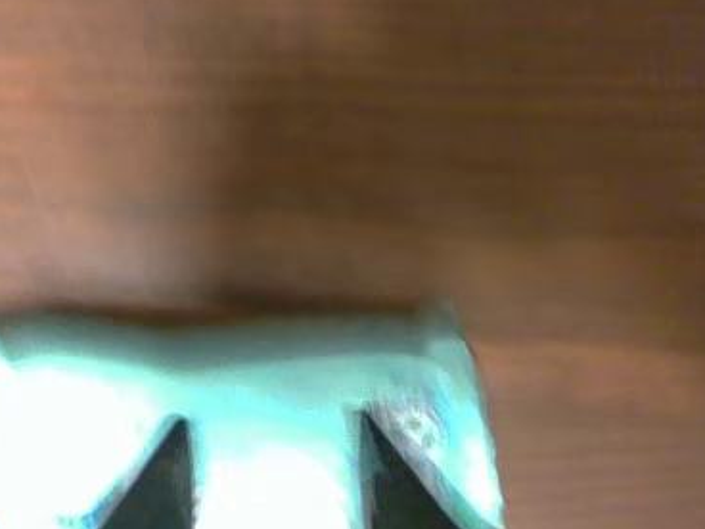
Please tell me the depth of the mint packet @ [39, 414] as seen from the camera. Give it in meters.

0.124

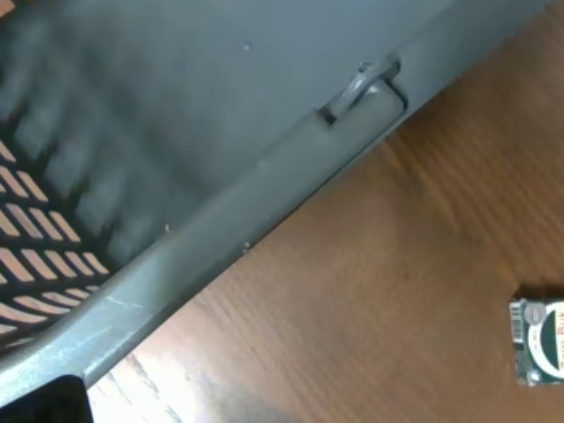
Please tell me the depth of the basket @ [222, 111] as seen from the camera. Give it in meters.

0.382

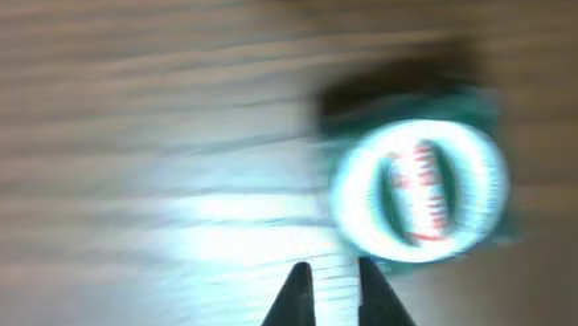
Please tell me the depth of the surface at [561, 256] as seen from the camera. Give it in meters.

0.189

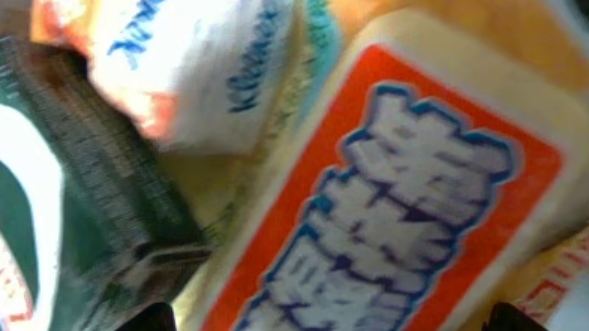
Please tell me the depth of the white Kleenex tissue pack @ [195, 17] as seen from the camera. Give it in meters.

0.083

